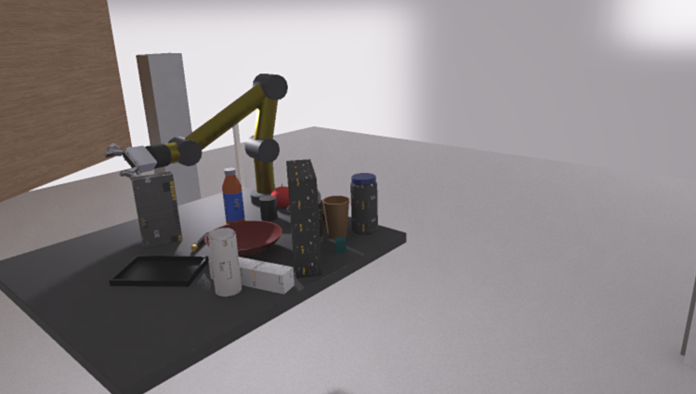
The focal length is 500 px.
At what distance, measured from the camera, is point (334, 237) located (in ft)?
4.22

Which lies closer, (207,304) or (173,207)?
(207,304)

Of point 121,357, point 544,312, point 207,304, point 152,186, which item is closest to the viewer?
point 121,357

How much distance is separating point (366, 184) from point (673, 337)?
6.296 feet

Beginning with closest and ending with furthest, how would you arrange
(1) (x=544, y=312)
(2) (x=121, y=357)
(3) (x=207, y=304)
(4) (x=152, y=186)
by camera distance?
(2) (x=121, y=357) < (3) (x=207, y=304) < (4) (x=152, y=186) < (1) (x=544, y=312)

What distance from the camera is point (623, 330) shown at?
2359mm

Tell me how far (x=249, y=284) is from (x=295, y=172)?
0.26 metres

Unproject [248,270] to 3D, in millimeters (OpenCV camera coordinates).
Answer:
(-207, 154, 1051)

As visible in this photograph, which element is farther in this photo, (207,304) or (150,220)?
(150,220)

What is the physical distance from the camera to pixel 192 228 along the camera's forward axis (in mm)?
1394

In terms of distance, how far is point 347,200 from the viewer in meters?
1.29

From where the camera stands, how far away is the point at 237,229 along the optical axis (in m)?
1.31

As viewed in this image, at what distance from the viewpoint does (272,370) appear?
2.20 meters

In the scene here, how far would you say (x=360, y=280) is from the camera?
2.94 m

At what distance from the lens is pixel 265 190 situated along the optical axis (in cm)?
154.3

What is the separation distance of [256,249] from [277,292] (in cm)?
16.2

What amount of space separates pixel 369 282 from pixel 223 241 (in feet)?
6.57

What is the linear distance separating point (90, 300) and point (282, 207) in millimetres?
592

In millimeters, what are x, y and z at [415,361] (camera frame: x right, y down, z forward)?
(299, 728, 2208)

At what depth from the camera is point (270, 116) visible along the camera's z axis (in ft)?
4.89

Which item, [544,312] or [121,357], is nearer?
[121,357]

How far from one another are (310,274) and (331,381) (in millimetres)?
1185

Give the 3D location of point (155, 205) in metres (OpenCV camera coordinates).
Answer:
(-0.479, 0.022, 1.258)
